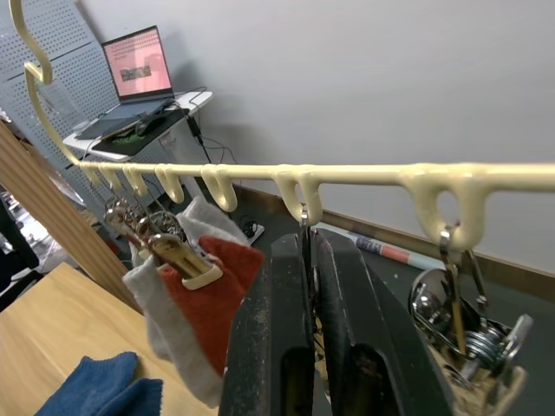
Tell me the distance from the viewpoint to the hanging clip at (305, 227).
9.6 centimetres
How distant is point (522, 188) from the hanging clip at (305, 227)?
5.2 centimetres
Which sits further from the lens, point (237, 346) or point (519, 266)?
Point (519, 266)
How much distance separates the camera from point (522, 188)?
7.4 centimetres
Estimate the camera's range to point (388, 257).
116.8 centimetres
